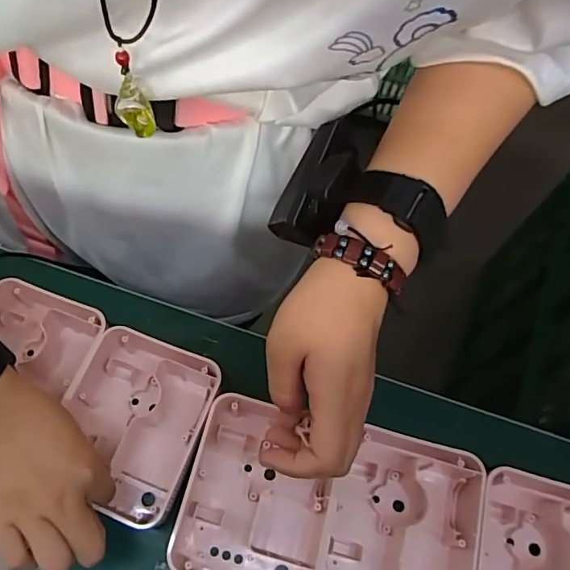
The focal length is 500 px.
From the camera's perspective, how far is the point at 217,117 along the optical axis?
1.069 feet

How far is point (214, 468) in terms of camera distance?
0.356 m

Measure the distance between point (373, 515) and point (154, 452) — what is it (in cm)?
17.1

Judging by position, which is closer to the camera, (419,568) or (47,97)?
(47,97)

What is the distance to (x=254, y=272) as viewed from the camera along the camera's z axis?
432 millimetres

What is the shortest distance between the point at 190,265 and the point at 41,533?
22.1 cm

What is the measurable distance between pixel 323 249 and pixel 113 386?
0.218m

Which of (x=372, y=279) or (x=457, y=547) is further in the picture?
(x=457, y=547)

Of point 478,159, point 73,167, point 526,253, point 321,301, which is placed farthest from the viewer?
point 526,253

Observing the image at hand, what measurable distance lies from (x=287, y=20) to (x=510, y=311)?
0.982 meters

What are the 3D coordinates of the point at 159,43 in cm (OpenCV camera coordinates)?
(-5.3, -9.8, 21.4)

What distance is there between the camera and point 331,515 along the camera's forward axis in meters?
0.323

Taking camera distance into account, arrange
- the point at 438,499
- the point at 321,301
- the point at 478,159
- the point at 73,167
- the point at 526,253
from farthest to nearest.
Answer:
the point at 526,253 > the point at 438,499 > the point at 73,167 > the point at 478,159 > the point at 321,301

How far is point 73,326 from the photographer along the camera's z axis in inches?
15.54

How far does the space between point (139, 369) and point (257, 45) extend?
26.3cm

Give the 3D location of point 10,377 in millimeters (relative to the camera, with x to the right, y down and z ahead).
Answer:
(-161, 55, 274)

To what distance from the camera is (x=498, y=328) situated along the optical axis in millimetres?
1069

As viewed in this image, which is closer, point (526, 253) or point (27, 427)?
point (27, 427)

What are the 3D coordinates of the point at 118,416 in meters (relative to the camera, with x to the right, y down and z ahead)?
(-0.133, 0.105, 0.375)

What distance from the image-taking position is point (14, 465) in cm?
26.1

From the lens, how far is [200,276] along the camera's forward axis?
1.379 ft

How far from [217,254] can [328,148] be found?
125 mm

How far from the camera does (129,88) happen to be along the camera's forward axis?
8.85 inches
